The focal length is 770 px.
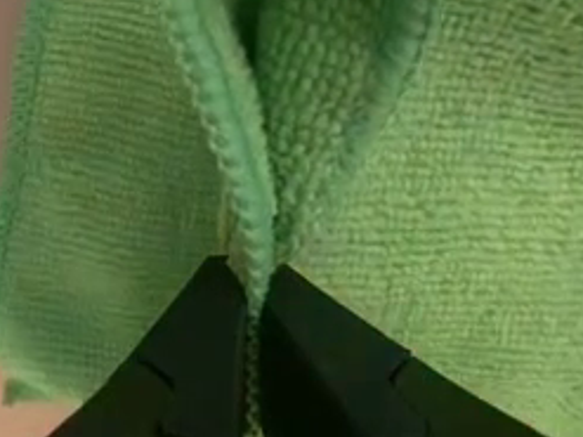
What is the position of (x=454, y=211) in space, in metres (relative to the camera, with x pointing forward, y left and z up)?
(0.133, -0.027, 0.001)

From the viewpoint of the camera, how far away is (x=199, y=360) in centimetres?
7.3

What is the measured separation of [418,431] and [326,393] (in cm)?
1.1

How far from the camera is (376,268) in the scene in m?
0.135

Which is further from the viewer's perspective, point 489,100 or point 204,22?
point 489,100

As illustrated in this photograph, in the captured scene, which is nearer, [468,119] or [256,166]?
[256,166]

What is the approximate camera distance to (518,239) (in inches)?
5.42

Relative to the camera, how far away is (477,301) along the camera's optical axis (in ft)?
0.462

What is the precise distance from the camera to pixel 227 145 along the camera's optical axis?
0.090m

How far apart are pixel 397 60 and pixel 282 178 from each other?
0.84 inches

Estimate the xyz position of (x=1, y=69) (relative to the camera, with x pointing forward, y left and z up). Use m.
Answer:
(0.141, 0.056, 0.029)

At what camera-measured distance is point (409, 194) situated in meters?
0.130

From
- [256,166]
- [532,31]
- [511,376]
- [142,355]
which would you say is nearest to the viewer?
[142,355]

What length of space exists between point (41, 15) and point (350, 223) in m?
0.063

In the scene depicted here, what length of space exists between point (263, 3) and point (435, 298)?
6.4 centimetres

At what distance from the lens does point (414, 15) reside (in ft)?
0.315

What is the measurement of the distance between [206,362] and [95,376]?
7.9cm

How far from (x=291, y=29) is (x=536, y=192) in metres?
0.058

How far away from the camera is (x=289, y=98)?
101 millimetres

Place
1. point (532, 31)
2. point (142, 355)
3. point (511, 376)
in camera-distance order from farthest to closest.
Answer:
1. point (511, 376)
2. point (532, 31)
3. point (142, 355)

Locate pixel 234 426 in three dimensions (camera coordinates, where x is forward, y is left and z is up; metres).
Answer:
(0.064, 0.005, -0.017)

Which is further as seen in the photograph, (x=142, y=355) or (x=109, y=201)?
(x=109, y=201)

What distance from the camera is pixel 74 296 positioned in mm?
141
